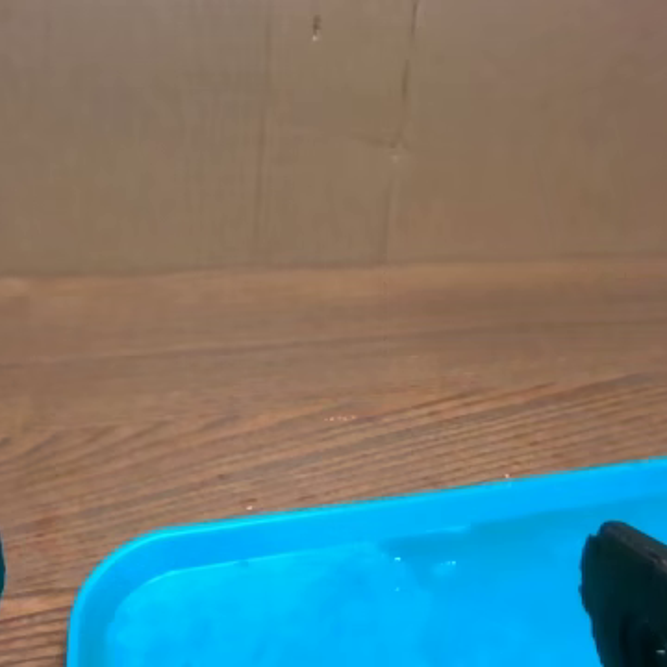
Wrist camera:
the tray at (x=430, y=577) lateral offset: 7 cm to the right
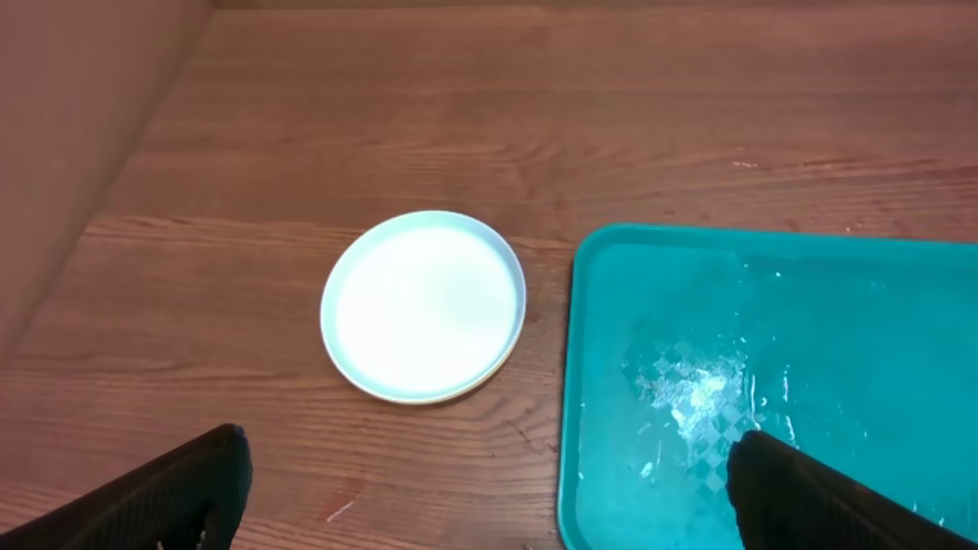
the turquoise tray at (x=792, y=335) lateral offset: 26 cm to the right
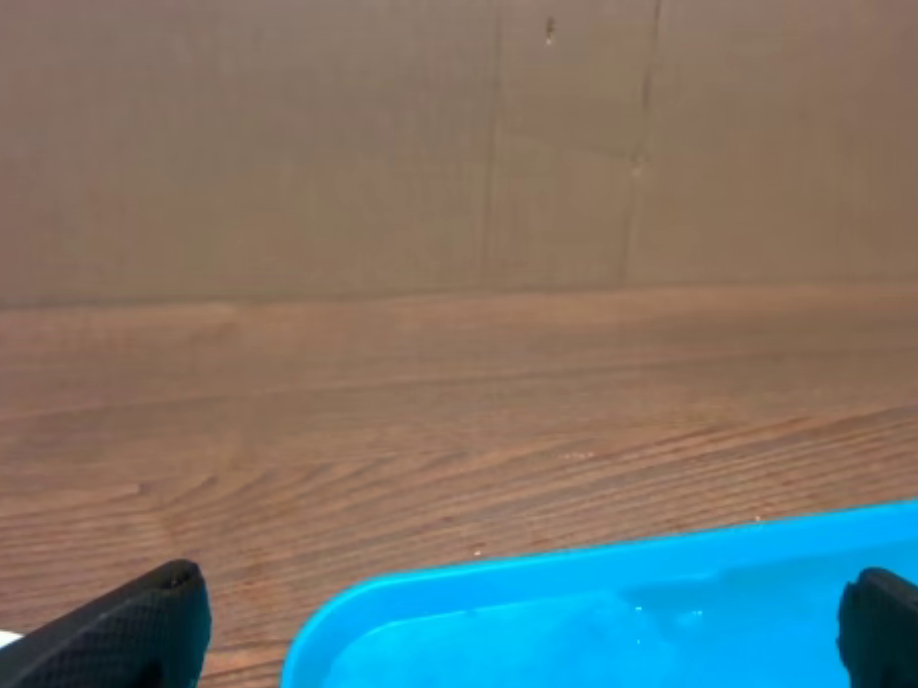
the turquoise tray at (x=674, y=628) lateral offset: 7 cm to the right
